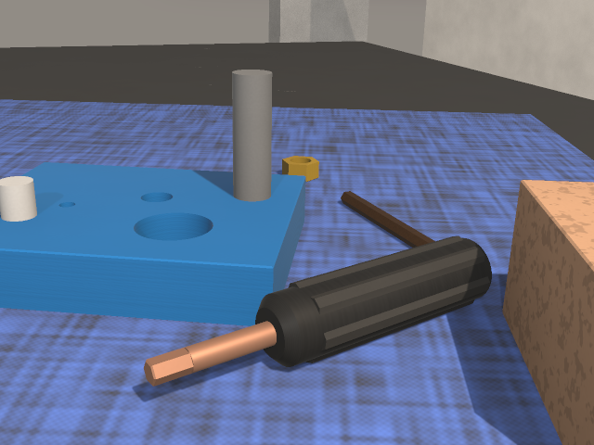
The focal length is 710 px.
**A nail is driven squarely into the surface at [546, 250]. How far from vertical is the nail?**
90 degrees

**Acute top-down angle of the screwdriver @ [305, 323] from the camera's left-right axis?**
36 degrees

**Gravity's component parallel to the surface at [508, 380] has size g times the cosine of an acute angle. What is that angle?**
90 degrees

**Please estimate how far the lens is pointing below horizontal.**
20 degrees

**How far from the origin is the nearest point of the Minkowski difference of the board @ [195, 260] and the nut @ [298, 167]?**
0.054 m

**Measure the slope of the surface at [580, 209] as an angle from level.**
0 degrees

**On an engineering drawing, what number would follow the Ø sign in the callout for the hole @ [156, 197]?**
0.011 m

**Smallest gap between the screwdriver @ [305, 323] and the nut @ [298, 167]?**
0.123 m

